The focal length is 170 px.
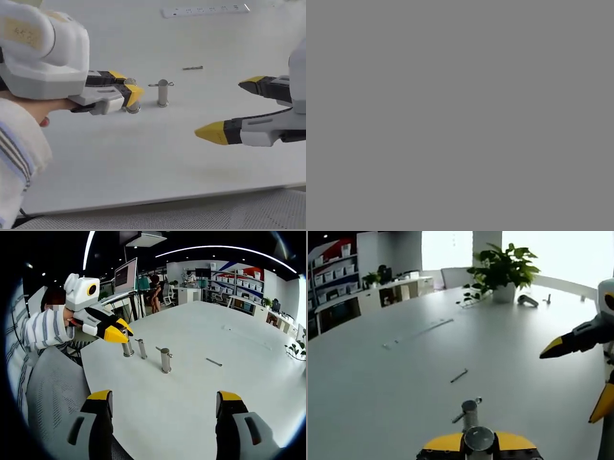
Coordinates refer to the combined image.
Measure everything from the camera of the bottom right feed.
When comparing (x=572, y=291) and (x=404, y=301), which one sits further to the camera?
(x=572, y=291)

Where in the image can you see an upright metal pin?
(479, 453)

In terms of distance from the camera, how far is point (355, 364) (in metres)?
0.411

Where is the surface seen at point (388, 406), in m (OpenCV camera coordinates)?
(-0.137, 0.110, 0.276)

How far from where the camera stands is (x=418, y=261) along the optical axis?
13.310 feet

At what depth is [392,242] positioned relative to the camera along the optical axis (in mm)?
4424

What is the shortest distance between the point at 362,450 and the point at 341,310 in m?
4.737

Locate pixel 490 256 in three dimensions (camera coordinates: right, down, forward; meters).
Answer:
(0.148, -0.495, 0.823)

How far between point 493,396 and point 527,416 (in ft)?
0.243

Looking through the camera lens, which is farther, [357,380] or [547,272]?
[547,272]

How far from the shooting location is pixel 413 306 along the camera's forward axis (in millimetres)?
930

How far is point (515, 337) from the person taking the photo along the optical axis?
50.7 cm

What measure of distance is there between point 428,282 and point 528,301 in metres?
2.693

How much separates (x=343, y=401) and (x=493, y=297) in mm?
893

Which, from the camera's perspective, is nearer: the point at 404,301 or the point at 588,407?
the point at 588,407

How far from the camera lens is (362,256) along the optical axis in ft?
12.766

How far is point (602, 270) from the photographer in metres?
1.487

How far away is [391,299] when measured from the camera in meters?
3.744
